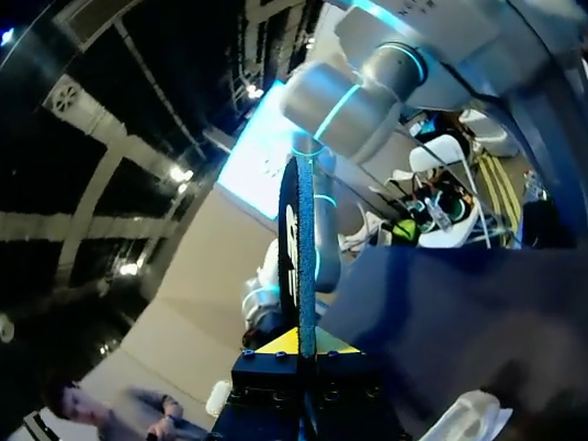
depth separation the spot at pixel (269, 173) to the spot at pixel (360, 219) ... 0.35 metres.
sensor-to-spot at pixel (250, 188) distance ... 1.96 metres.
the spot at pixel (250, 188) distance from the spot at pixel (205, 316) ... 1.55 metres.
the spot at pixel (205, 316) depth from viewpoint ... 2.36 metres.
range the spot at pixel (269, 173) to the spot at pixel (307, 150) ... 1.38 metres.
